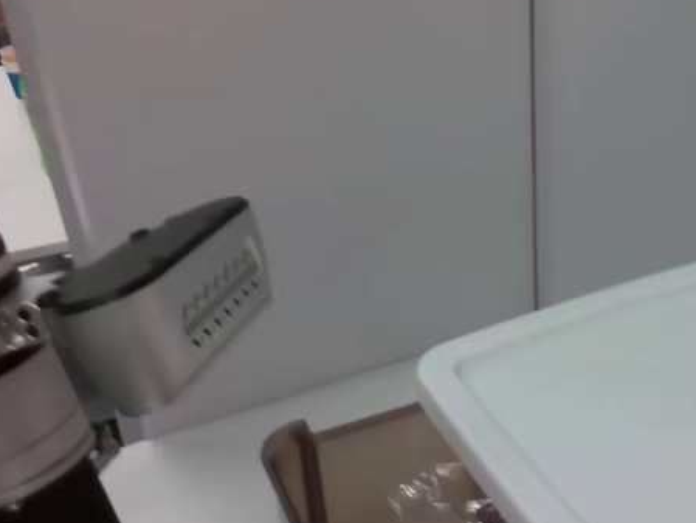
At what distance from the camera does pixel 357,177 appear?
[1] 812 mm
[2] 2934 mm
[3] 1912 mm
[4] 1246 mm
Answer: 1
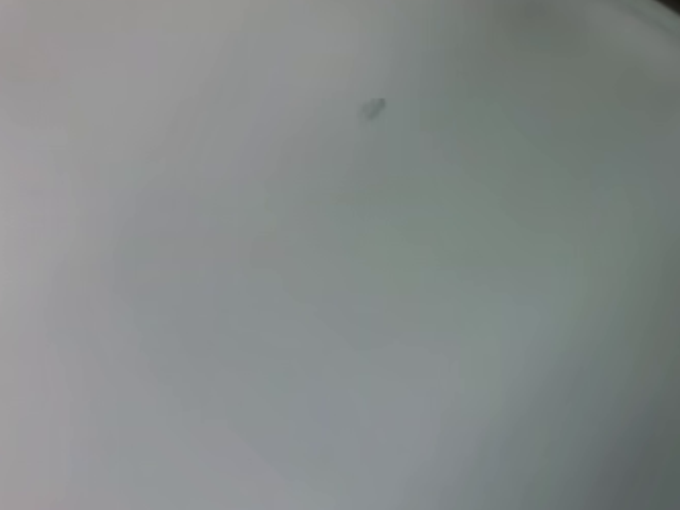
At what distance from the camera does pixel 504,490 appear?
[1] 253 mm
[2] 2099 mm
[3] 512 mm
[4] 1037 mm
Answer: 1
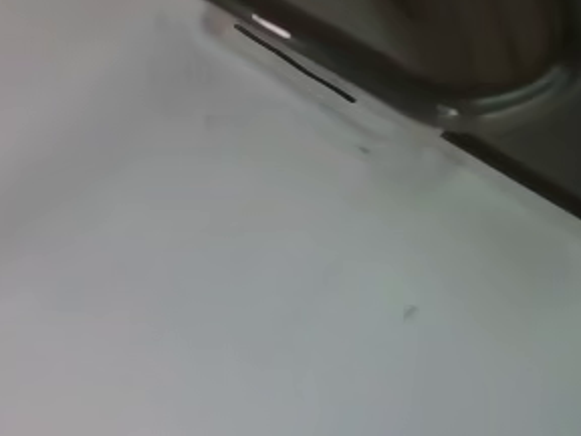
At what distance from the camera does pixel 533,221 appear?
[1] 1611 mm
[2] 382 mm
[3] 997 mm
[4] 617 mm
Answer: 2
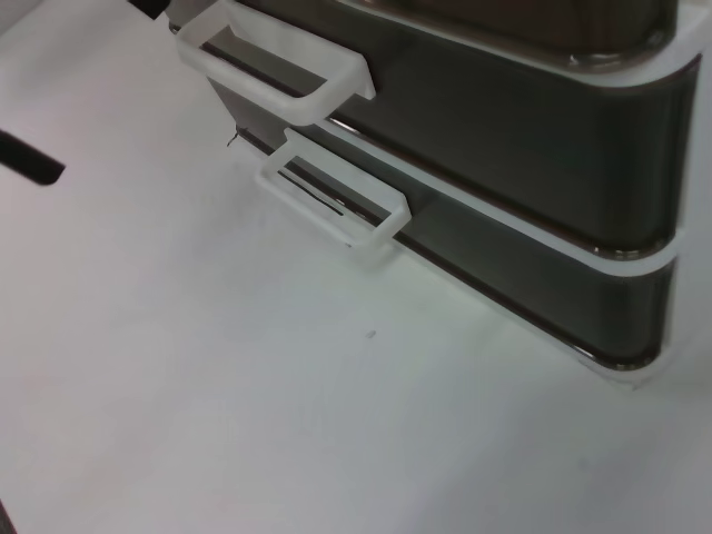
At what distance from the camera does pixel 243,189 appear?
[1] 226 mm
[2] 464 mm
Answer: 2
